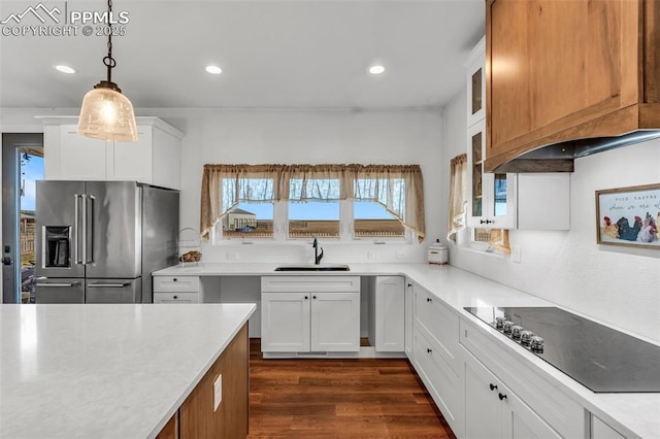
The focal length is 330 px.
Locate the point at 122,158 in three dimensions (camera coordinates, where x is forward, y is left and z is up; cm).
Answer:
(313, 195, 58)

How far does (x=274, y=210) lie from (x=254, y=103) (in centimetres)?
120

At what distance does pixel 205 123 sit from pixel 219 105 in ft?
0.93

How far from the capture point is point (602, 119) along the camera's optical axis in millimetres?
1050

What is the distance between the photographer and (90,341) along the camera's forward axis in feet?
4.20

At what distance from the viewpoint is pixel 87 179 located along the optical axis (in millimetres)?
3121

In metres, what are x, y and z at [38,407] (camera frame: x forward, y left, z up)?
(0.83, 0.73, -0.47)

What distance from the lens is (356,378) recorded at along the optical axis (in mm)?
2855

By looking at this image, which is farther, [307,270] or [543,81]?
[307,270]

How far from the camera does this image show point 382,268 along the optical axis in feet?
11.2

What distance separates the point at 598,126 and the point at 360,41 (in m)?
1.68

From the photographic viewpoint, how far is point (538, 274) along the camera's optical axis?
2.09 m

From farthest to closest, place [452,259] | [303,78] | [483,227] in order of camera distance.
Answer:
[452,259], [303,78], [483,227]

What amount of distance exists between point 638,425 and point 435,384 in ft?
5.35

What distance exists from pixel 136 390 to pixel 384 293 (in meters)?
2.52

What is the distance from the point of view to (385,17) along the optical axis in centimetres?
203

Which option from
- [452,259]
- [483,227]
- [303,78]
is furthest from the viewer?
[452,259]

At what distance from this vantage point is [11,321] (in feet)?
5.03

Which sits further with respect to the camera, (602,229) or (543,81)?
(602,229)

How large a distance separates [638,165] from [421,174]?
2372mm

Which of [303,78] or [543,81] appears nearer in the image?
[543,81]

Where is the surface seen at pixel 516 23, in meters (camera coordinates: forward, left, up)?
(1.56, -0.87, 0.92)

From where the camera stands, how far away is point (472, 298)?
208 cm
